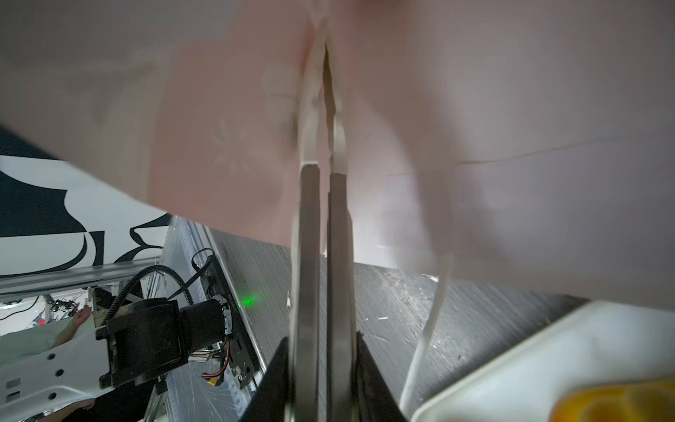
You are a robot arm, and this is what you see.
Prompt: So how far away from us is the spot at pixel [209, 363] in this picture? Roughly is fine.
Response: About 41 cm from the camera.

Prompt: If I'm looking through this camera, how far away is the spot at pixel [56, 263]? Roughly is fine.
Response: It's about 50 cm away.

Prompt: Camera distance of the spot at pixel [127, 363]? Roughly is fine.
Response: Roughly 27 cm.

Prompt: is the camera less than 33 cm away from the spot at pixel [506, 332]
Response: yes

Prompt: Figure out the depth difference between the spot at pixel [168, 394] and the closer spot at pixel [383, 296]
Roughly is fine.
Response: By about 43 cm.

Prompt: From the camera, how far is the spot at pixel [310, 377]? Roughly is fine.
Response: Close to 7 cm.

